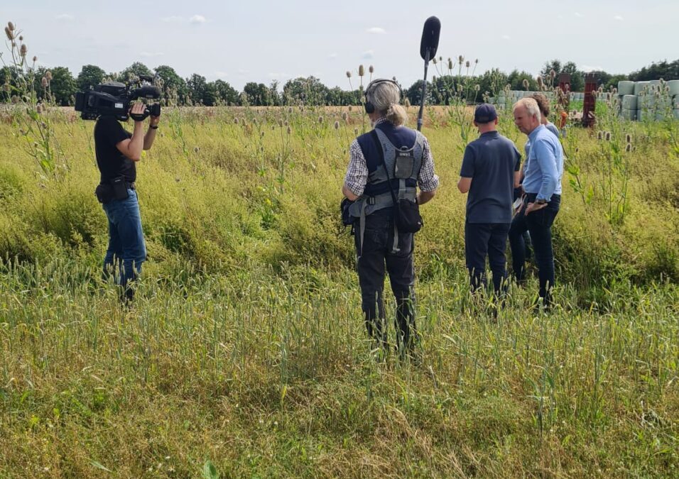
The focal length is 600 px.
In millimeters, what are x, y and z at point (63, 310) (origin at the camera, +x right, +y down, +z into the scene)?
(-1916, 493, 4160)

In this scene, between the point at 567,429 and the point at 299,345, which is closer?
the point at 567,429

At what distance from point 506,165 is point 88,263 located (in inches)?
164

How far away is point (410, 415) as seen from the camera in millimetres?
3174

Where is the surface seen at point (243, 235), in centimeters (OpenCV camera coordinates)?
(-111, -4, 690)

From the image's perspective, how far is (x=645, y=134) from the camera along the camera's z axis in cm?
948

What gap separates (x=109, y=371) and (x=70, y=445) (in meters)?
0.63

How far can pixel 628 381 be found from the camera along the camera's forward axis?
3.38 meters

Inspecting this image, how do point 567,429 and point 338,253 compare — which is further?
point 338,253

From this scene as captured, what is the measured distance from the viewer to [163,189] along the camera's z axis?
6949 millimetres

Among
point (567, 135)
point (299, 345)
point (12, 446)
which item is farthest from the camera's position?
point (567, 135)

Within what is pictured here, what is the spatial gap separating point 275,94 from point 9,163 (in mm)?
4413

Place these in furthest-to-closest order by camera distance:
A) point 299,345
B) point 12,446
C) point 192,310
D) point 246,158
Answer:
point 246,158
point 192,310
point 299,345
point 12,446

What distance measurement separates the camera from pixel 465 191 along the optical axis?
16.1 feet

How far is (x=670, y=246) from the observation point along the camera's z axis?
5.71 meters

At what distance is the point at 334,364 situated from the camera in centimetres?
368

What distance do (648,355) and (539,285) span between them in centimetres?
200

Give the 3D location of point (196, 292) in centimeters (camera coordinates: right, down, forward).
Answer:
(-136, 50, 570)

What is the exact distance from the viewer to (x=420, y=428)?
10.2 feet

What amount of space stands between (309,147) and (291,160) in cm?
87

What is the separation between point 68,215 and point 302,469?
4798mm

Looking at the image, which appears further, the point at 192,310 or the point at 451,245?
the point at 451,245

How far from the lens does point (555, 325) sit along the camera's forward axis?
3914 millimetres
